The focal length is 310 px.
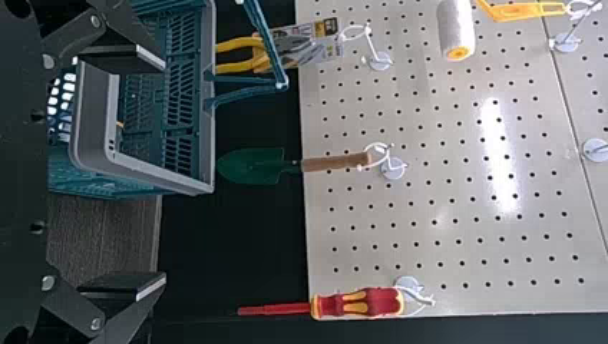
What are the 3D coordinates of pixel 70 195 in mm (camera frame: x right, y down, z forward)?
(-283, 30, 368)

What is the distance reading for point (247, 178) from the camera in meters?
0.433

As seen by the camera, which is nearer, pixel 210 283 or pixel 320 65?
pixel 210 283

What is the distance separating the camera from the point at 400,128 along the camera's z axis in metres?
0.485

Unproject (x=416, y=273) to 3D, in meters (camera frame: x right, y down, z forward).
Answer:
(0.150, 0.143, 0.432)

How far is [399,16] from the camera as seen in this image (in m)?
0.531

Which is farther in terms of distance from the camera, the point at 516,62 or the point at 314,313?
the point at 516,62

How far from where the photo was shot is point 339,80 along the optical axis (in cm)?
51.7

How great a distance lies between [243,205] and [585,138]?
522 millimetres

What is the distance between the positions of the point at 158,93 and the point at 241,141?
0.488ft

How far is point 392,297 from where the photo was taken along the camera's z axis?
33.5cm

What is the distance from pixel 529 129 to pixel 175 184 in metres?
0.493

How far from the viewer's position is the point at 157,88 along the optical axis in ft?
1.519

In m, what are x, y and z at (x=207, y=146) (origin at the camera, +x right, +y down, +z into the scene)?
(-0.140, -0.033, 0.429)

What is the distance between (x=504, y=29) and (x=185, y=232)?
620mm

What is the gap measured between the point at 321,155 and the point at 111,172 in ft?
0.975

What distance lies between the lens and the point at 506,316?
0.419 m

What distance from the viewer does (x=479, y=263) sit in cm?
42.5

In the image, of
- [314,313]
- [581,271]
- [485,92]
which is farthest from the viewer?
[485,92]

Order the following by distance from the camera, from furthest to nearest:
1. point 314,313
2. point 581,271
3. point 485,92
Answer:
1. point 485,92
2. point 581,271
3. point 314,313

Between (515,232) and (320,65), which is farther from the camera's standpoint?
(320,65)

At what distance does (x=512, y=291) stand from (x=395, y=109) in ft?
0.993

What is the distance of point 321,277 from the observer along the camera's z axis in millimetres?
447
